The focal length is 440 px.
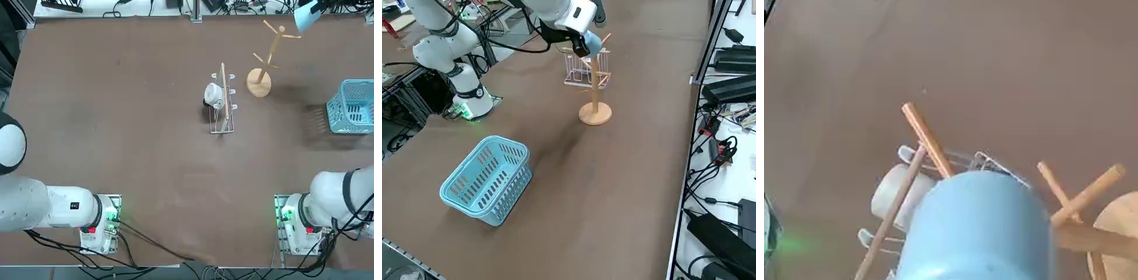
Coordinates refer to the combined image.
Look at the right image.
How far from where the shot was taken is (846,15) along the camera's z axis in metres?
1.240

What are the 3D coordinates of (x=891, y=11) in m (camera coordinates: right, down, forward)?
(-0.136, -0.299, 1.070)

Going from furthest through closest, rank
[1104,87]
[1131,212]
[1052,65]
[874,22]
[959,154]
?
[874,22], [959,154], [1052,65], [1104,87], [1131,212]

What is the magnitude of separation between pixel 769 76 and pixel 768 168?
0.350 metres

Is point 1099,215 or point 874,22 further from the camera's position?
point 874,22

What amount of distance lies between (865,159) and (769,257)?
1.474 ft

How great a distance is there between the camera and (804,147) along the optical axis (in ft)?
3.988

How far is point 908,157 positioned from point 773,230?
0.753m

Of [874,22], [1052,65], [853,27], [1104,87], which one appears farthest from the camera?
[853,27]

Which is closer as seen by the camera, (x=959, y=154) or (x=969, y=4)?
(x=959, y=154)

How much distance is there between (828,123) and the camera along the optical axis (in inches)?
45.45

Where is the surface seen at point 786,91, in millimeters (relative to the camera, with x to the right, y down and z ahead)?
(-492, -145, 1401)

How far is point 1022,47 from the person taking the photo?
2.396 ft

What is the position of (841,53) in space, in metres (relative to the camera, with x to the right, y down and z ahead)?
(-0.280, -0.223, 1.199)

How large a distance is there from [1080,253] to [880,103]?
599 millimetres

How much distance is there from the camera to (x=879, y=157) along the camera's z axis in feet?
3.123

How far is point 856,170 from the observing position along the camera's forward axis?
1.002m

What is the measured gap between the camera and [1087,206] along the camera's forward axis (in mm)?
564

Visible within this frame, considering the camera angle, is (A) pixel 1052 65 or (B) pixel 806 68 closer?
(A) pixel 1052 65

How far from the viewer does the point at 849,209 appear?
0.981m

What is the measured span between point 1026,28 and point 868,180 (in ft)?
1.508

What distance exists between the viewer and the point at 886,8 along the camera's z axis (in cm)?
109.1

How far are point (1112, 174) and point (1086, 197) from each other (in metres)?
0.030
